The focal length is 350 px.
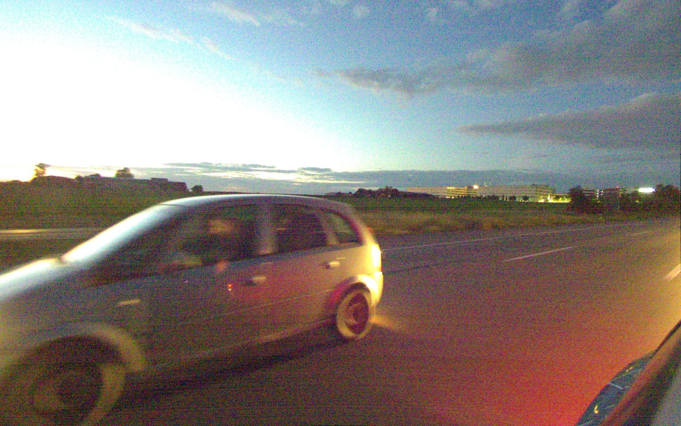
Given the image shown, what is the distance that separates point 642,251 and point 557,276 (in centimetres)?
768

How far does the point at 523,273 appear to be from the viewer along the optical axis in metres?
8.17

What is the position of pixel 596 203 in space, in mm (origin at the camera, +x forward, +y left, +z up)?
(61188, -45294, 864)

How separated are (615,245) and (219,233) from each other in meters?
17.1

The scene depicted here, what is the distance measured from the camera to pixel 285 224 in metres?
4.06

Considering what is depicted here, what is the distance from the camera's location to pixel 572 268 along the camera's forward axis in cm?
883

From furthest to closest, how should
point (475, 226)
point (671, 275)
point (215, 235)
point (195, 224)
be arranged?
point (475, 226) > point (671, 275) > point (195, 224) > point (215, 235)

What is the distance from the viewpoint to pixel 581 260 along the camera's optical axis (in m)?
10.2

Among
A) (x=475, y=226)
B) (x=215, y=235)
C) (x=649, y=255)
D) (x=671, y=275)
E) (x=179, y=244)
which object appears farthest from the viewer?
(x=475, y=226)

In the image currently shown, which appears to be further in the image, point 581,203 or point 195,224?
point 581,203

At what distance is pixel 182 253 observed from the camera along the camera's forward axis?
3106 millimetres

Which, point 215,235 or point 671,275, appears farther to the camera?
point 671,275

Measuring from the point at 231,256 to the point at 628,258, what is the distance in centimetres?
1229

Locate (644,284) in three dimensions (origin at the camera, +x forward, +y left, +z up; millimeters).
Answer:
(7039, -6163, -1457)

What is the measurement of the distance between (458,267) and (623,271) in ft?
12.8

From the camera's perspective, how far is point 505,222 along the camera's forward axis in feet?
96.0

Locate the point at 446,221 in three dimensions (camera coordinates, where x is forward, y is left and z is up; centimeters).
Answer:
(2328, -727, -81)

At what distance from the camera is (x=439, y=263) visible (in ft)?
31.3

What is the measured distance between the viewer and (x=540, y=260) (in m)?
10.3

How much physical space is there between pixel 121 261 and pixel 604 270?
1017 cm

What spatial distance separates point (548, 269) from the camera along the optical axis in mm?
8763

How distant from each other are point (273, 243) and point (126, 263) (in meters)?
1.36
